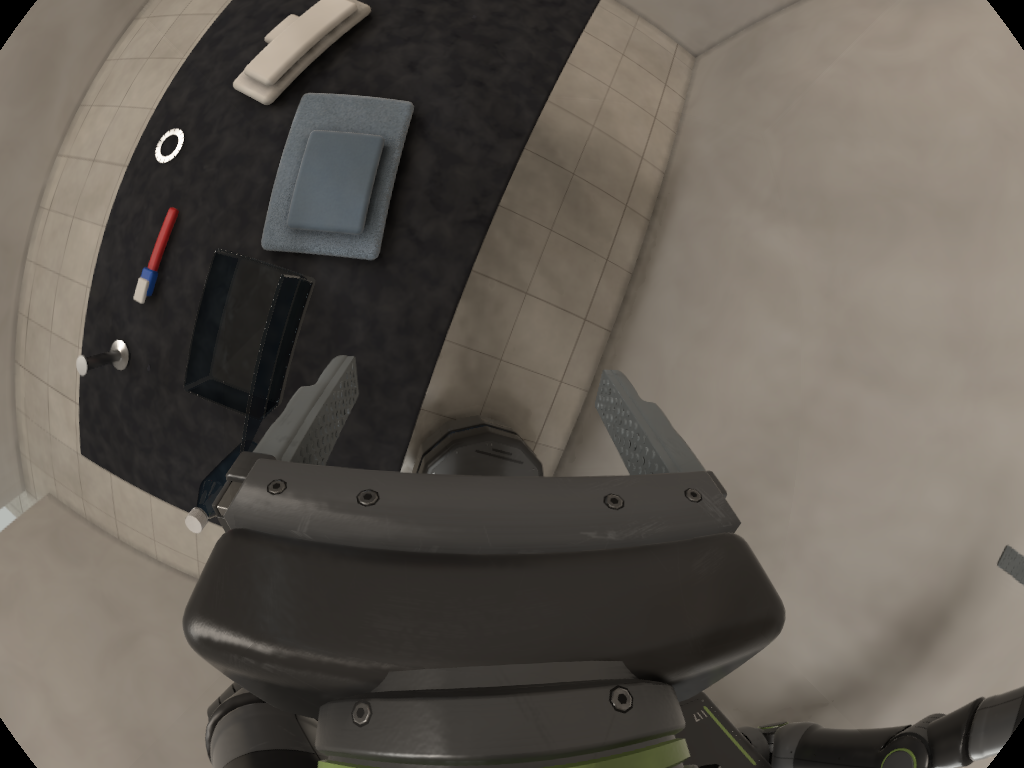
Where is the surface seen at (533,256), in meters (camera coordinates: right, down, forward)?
(0.090, -0.534, 1.478)

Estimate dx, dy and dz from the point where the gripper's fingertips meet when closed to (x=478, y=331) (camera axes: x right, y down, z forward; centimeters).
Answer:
(-12.2, -21.2, 131.8)

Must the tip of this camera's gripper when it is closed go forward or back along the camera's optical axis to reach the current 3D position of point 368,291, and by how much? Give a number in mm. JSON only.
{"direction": "forward", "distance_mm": 482}

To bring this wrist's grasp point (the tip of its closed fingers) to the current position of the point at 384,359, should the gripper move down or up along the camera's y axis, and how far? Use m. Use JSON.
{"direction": "up", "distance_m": 0.046}

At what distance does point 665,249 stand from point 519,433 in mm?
1041

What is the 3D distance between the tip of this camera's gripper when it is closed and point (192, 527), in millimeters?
548

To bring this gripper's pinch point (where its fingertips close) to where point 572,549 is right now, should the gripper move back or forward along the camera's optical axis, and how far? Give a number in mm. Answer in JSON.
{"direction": "back", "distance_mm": 100}

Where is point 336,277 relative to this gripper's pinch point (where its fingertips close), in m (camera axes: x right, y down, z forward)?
(-0.316, -0.200, 0.458)

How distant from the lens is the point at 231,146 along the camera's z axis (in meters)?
0.48

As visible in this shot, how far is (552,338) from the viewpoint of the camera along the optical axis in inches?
62.20

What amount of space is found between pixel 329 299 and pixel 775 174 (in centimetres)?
141.1

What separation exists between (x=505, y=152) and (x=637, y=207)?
1159mm

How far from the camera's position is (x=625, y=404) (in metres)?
0.14

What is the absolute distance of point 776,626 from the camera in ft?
0.15

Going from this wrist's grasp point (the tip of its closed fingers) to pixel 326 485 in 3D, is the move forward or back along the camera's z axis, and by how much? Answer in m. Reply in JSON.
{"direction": "back", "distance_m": 0.096}

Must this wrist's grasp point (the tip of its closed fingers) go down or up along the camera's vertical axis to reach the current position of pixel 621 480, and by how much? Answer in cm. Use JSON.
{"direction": "down", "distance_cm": 2.3}

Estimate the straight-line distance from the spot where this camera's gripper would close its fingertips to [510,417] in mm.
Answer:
1446

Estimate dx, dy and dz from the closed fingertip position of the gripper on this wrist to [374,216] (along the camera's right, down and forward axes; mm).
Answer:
(-235, -303, 427)

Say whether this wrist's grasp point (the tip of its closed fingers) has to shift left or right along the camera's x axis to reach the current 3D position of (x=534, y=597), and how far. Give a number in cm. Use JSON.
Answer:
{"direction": "right", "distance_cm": 1.8}

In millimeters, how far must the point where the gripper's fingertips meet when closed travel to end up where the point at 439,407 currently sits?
1371
